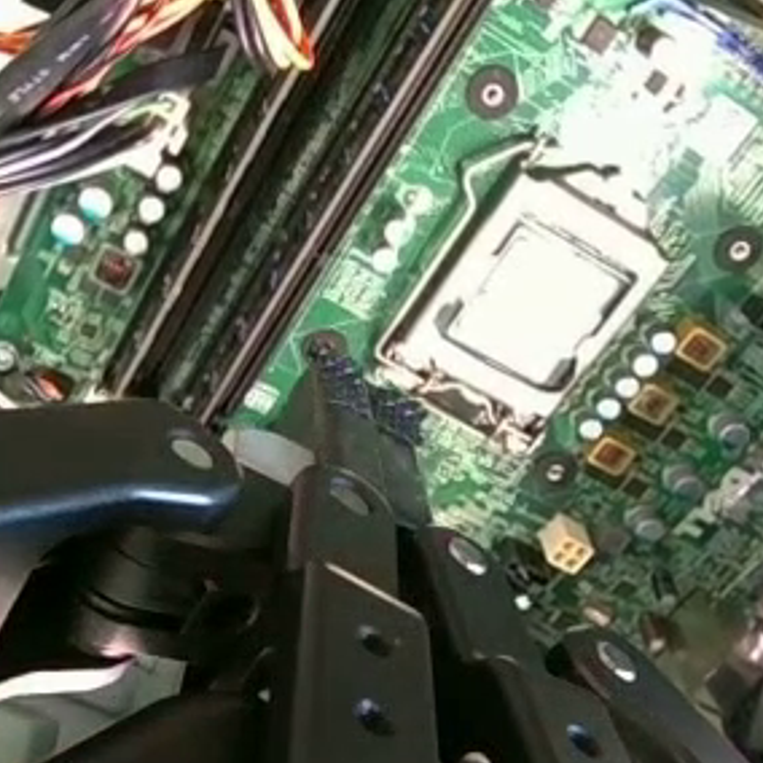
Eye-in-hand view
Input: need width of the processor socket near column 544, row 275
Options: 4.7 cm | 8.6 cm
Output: 4.7 cm
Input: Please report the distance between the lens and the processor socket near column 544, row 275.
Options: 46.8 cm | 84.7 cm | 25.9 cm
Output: 25.9 cm
